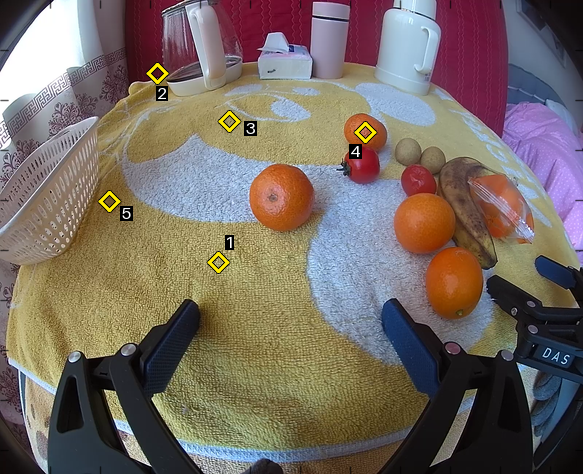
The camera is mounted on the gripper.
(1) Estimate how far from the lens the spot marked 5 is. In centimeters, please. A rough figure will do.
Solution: About 16 cm
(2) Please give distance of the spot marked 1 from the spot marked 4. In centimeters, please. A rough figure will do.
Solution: About 15 cm
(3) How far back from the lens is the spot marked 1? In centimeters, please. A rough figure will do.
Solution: About 13 cm
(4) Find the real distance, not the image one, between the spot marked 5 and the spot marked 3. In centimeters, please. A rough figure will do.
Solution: About 15 cm
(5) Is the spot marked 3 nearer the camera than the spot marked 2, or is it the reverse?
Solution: The spot marked 3
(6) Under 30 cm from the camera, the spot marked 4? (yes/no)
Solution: Yes
